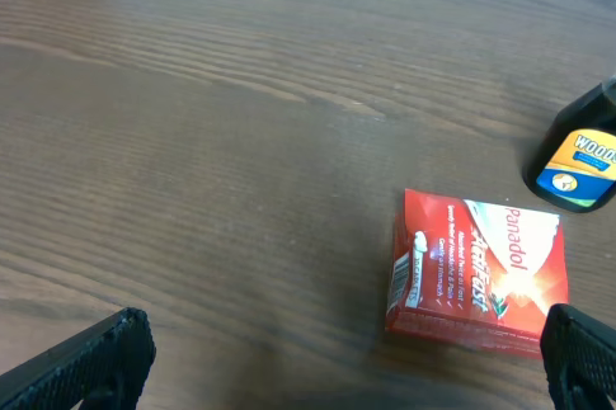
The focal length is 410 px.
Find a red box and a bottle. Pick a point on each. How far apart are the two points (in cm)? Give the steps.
Red box: pixel (479, 278), depth ≈ 19.4 cm
Bottle: pixel (597, 147), depth ≈ 22.1 cm
Difference in the image plane ≈ 9.7 cm
Depth difference = 22.1 - 19.4 = 2.7 cm
Distance = √(difference in the image plane² + depth difference²) = √(9.7² + 2.7²) = 10.1 cm
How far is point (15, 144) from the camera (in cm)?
27.7
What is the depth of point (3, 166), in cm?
26.4
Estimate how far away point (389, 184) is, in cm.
27.0
